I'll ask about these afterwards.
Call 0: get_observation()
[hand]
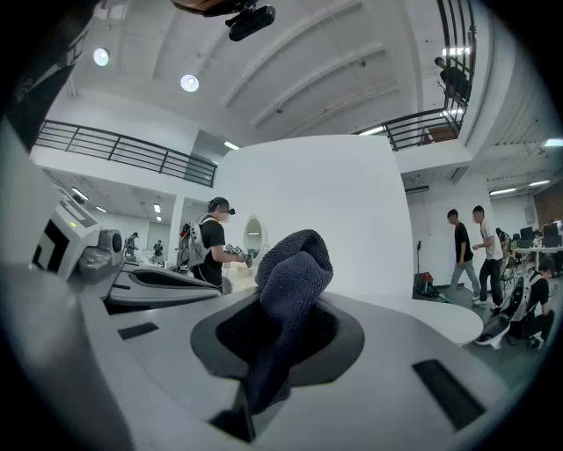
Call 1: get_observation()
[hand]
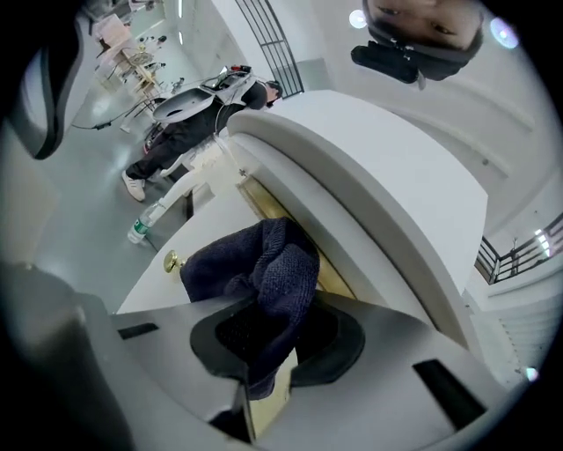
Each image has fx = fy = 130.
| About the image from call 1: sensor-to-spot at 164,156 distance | 0.752 meters |
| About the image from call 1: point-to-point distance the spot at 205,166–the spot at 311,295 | 0.762 meters |
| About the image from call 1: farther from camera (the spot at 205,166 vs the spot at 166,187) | The spot at 166,187 |
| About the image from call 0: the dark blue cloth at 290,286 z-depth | 0.078 meters |
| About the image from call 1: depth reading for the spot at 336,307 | 0.065 meters |
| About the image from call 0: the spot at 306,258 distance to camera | 0.087 meters |
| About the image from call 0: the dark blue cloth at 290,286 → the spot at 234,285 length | 1.435 meters |
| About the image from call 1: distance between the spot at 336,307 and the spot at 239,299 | 0.058 meters |
